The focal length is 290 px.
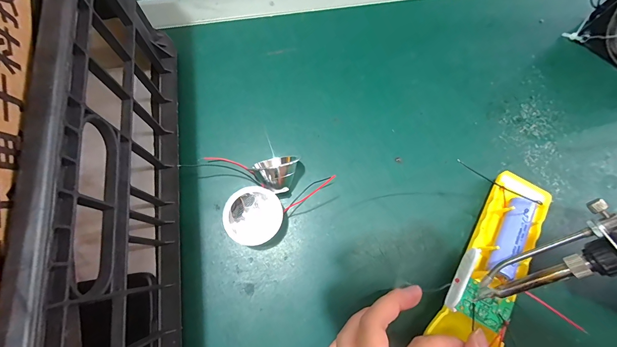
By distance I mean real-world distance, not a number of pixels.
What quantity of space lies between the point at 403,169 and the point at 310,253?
11.4cm

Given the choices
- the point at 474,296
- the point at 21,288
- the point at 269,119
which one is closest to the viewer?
the point at 21,288

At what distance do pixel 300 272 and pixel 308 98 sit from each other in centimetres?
16.3

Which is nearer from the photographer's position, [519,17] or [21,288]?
[21,288]

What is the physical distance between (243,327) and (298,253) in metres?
0.068

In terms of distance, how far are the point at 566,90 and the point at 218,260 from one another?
0.368 metres

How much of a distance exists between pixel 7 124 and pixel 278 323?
7.82 inches

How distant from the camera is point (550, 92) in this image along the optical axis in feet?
0.936

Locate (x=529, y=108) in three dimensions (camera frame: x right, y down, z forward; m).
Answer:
(0.216, -0.063, 0.281)

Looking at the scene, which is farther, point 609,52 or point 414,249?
point 609,52

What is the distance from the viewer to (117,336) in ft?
0.528

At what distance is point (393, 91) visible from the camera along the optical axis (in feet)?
0.940

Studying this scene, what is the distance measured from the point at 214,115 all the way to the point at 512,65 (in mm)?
307

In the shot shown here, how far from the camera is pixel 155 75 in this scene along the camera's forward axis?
0.272m

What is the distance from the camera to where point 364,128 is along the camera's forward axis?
0.277 m

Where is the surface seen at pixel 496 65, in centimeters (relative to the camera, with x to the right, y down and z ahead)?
(19.4, -11.1, 29.6)

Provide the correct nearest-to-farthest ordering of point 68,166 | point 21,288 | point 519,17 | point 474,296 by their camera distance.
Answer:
point 21,288 → point 68,166 → point 474,296 → point 519,17

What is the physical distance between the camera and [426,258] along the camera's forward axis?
0.789 ft

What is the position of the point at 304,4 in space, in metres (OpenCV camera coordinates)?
(-0.005, -0.185, 0.316)

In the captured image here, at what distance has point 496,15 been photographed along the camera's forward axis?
0.312 metres

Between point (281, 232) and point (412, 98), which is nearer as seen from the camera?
point (281, 232)

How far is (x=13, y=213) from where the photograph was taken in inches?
4.41

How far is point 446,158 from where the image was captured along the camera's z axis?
268 millimetres
